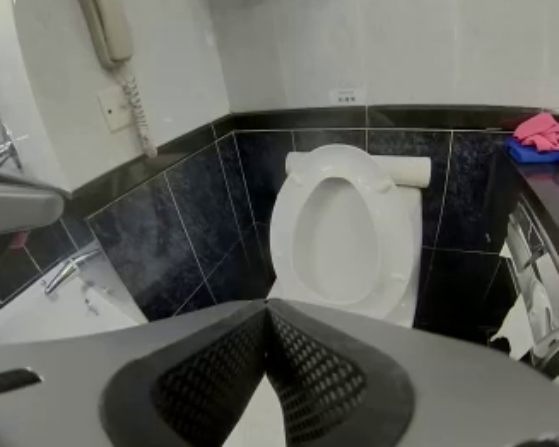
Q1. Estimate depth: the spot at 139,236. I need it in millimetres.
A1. 600 millimetres

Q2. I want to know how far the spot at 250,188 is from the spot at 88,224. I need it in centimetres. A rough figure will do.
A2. 62 centimetres

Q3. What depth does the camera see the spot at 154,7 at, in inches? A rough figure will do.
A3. 18 inches

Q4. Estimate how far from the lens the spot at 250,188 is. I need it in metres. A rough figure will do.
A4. 1.01 metres

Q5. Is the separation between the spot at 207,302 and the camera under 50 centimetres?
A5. No

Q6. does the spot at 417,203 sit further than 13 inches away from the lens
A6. Yes

